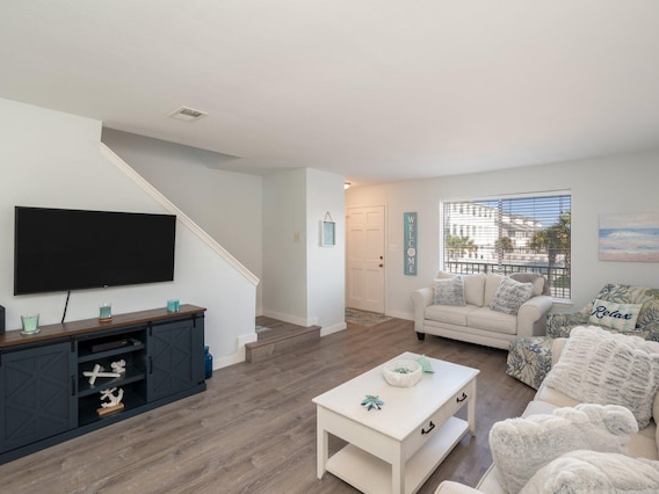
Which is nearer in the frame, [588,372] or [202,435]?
[588,372]

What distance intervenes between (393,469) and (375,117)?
247 cm

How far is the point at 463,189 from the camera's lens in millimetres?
5208

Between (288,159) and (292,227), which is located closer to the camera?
(288,159)

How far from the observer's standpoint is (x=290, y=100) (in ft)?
8.00

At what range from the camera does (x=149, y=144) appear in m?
4.26

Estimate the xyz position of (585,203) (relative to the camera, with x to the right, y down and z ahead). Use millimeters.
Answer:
(3289, -559, 4120)

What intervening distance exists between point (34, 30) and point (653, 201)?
5.61m

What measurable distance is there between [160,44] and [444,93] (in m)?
1.78

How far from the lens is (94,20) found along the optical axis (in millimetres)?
1570

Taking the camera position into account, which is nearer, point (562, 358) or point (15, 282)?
point (562, 358)

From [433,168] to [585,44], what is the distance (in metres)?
3.07

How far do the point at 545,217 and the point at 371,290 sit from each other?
3136 mm

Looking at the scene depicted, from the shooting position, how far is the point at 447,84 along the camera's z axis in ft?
7.02

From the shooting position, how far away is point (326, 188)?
5.06 metres

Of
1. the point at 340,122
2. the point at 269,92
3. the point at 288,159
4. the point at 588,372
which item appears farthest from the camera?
the point at 288,159

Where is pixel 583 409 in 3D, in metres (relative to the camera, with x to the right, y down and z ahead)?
(0.89, 0.57, 1.13)

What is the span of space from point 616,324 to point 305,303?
3.61 metres

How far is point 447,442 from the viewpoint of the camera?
2.17m

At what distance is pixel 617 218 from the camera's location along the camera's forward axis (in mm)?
3906

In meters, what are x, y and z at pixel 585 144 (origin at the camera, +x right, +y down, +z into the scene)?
(2.75, -1.10, 3.45)

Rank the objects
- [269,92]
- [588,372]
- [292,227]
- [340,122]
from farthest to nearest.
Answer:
[292,227], [340,122], [269,92], [588,372]

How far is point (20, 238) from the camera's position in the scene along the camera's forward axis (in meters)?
2.46
